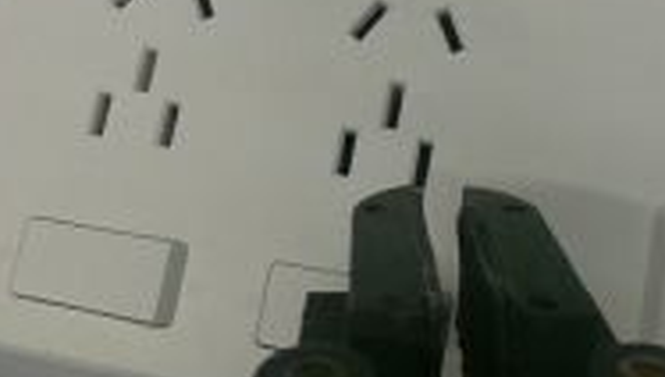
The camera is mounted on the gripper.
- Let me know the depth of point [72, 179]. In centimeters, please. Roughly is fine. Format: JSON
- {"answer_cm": 14}
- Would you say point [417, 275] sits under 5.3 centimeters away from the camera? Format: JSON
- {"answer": false}
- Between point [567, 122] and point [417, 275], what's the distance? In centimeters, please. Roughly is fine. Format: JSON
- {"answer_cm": 5}
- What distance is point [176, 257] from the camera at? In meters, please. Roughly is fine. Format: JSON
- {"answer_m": 0.13}
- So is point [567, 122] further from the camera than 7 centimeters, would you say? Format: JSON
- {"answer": true}
